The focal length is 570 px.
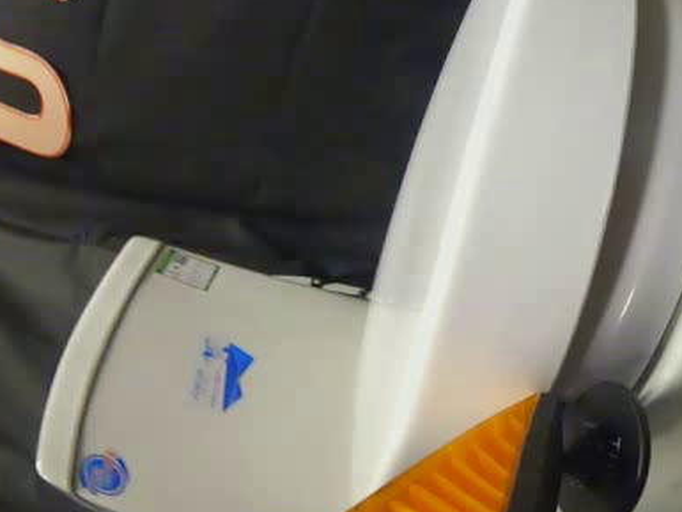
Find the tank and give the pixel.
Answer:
(201, 376)

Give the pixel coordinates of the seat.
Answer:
(665,165)

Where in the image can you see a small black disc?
(603, 452)

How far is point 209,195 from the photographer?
4.684 ft

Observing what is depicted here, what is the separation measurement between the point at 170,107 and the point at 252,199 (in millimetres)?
349

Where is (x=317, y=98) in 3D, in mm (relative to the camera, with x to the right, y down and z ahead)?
(-63, -364, 1169)

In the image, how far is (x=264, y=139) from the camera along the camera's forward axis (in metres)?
1.267

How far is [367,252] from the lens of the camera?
1.611 metres

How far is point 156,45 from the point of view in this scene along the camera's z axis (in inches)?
41.98

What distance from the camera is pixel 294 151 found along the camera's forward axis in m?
1.297

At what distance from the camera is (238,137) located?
1266mm

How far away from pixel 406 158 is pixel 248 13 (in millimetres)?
537

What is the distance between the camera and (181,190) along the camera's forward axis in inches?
55.82

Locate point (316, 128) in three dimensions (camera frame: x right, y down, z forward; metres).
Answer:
(-0.064, -0.308, 1.238)

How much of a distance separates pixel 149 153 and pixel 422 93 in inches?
27.04

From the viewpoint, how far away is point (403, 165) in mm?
1329
